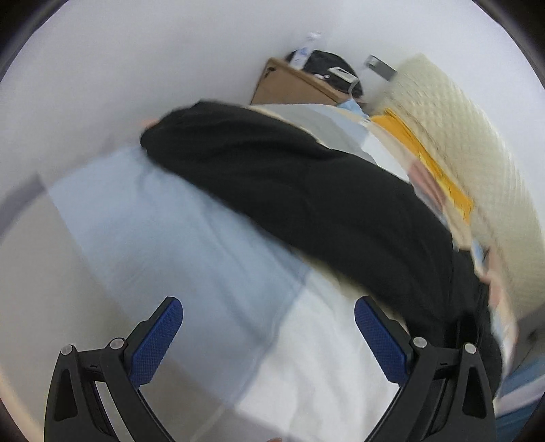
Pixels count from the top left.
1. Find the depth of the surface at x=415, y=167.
approximately 56.0 cm
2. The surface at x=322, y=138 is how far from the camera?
approximately 40.5 cm
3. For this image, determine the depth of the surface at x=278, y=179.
approximately 21.6 cm
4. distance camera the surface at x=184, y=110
approximately 21.6 cm
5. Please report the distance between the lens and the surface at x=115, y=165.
approximately 18.4 cm
